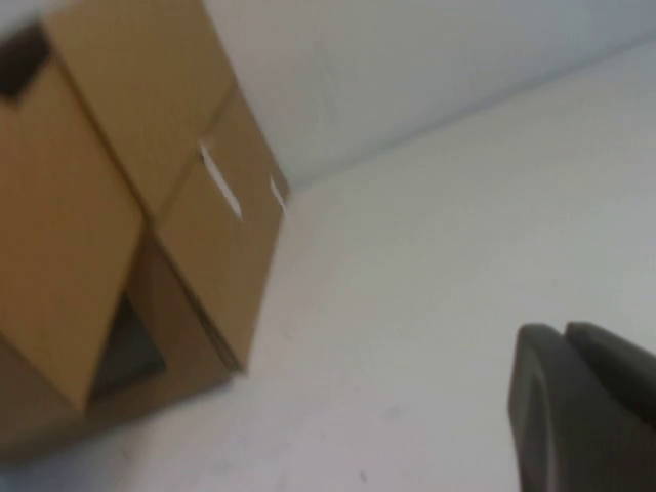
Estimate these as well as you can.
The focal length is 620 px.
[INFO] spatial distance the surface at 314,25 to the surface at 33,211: 20 inches
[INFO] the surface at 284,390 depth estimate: 19 inches
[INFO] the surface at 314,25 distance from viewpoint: 31 inches
